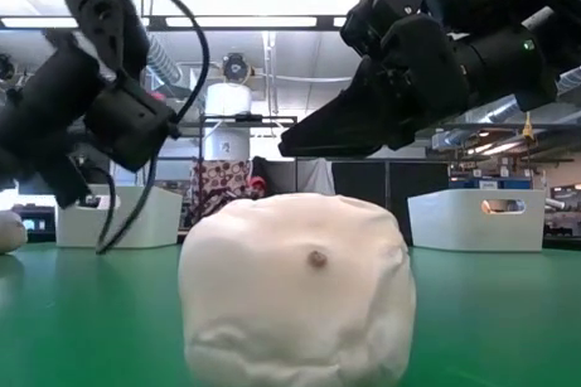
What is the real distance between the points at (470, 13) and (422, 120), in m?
0.136
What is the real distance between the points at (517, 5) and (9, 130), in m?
0.437
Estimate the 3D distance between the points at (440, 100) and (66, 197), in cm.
33.5
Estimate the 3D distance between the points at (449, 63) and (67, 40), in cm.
34.6
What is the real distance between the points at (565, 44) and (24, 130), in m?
0.450
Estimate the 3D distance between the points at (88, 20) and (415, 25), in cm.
29.4
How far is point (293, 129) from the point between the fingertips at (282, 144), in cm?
2.5
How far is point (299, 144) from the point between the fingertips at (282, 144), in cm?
2.6
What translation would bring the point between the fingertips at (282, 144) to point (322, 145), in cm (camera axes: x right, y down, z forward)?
2.7, 0.3, -2.3
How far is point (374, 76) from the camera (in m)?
0.267
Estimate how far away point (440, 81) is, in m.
0.228
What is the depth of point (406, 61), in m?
0.234
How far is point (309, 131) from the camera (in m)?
0.289
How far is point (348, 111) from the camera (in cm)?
28.7
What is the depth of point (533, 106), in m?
0.331
